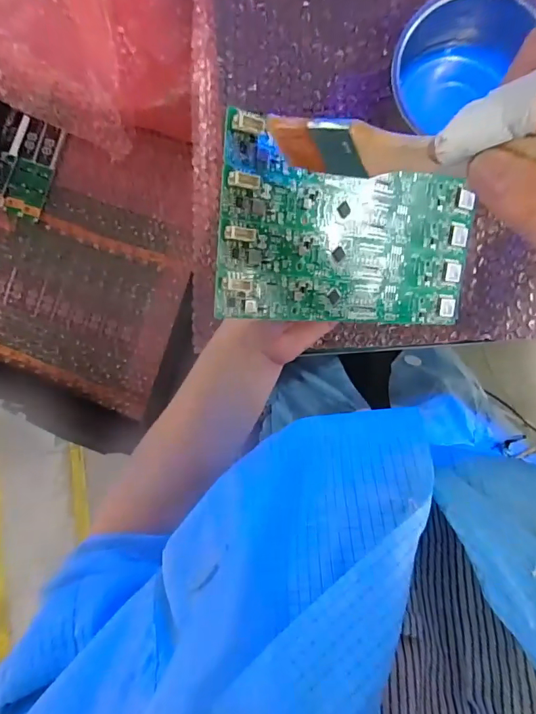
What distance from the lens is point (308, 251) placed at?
26.0 centimetres

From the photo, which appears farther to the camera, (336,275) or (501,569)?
(336,275)

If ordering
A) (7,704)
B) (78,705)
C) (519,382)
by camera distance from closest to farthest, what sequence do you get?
(78,705), (7,704), (519,382)

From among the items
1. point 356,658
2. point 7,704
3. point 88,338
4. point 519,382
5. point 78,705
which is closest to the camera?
point 356,658

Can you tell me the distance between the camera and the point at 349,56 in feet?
1.337

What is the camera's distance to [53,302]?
2.174 feet

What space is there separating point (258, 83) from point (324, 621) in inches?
17.10

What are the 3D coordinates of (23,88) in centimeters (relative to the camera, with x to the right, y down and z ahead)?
(-27.9, -30.8, 51.5)

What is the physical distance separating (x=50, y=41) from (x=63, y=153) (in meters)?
0.143

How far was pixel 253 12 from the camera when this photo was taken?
1.376 feet

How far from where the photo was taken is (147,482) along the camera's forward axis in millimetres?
320

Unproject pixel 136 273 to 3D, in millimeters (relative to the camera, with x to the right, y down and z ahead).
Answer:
(-190, -121, 641)

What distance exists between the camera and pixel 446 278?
329mm

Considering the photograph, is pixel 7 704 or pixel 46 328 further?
pixel 46 328

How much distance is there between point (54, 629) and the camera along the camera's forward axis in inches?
9.19

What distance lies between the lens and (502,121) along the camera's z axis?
0.141m

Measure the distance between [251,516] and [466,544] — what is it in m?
0.102

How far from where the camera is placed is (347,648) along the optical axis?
16.9 centimetres

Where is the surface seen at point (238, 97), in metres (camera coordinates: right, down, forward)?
(-0.027, -0.242, 0.416)

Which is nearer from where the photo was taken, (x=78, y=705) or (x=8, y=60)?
(x=78, y=705)

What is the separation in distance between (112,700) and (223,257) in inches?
8.43

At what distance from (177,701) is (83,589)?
95 mm

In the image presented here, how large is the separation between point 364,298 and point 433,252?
0.072 meters
